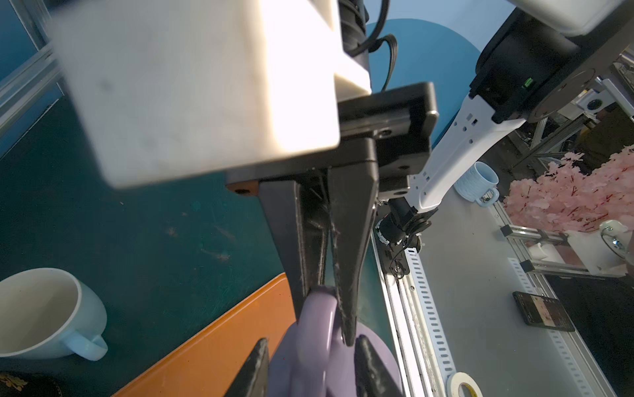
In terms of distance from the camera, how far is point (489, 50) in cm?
27.9

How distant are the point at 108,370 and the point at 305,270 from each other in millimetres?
364

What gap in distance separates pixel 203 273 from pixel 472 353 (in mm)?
566

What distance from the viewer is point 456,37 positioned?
0.530m

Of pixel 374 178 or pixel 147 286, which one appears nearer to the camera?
pixel 374 178

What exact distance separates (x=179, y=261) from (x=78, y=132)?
0.358m

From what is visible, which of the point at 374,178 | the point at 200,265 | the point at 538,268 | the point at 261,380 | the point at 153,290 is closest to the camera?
the point at 261,380

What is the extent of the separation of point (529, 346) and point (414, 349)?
0.329 m

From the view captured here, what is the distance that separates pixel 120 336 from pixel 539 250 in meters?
1.093

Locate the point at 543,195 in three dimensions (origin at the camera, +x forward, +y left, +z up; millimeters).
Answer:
(1039, -1086, 110)

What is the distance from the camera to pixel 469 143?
0.321 m

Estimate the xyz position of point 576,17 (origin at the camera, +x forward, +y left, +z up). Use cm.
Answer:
(18.5, -21.7, 15.7)

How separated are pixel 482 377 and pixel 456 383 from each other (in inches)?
2.96

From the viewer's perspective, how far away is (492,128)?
0.293m

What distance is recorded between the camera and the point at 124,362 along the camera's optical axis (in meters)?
0.303

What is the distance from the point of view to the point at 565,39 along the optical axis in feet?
0.741

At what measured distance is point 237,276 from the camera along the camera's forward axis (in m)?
0.406

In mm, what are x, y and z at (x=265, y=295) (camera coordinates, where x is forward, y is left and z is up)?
(400, 84, -127)

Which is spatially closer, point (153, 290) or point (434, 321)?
point (153, 290)

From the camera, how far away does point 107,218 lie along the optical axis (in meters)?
0.392

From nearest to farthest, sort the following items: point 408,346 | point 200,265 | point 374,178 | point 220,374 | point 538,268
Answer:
point 374,178 → point 220,374 → point 200,265 → point 408,346 → point 538,268

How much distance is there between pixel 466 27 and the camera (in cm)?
51.8

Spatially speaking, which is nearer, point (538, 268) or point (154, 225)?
point (154, 225)
